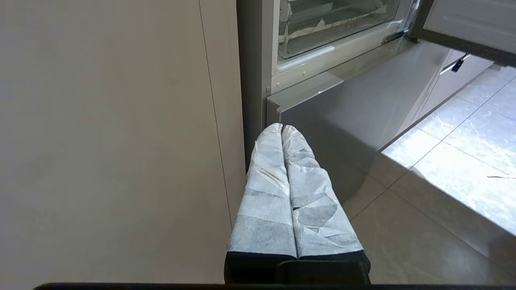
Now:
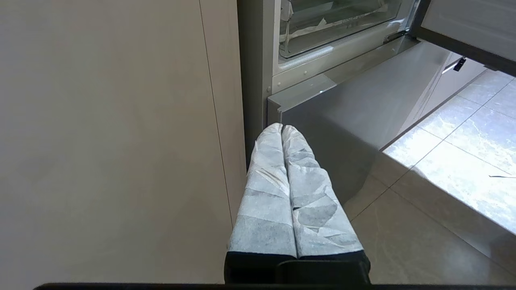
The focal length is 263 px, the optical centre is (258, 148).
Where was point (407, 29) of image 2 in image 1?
[405, 30]
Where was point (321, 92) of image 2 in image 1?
[319, 92]
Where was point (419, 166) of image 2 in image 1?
[417, 166]
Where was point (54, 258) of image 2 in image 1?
[53, 258]
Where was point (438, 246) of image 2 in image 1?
[437, 246]
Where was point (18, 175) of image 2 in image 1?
[18, 175]
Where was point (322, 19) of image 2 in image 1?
[321, 20]
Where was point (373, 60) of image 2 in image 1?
[371, 60]
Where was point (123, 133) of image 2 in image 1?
[122, 133]
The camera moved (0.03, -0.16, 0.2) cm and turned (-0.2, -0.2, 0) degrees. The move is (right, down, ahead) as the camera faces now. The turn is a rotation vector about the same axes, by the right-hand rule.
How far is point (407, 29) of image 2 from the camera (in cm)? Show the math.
Match in image 1: (405, 30)
Lens distortion: small
Without the rotation = (405, 30) rotated by (0.2, 0.2, 0) degrees = (406, 29)
Disparity in x = 406 − 407 = -1 px, too small to triangulate
Depth by eye ≈ 74.7 cm
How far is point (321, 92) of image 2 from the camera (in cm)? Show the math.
Match in image 1: (319, 92)
Lens distortion: small
Without the rotation = (319, 92) rotated by (0.2, 0.2, 0) degrees = (320, 91)
Disparity in x = 320 − 321 = -1 px, too small to triangulate
Depth by eye ≈ 55.4 cm
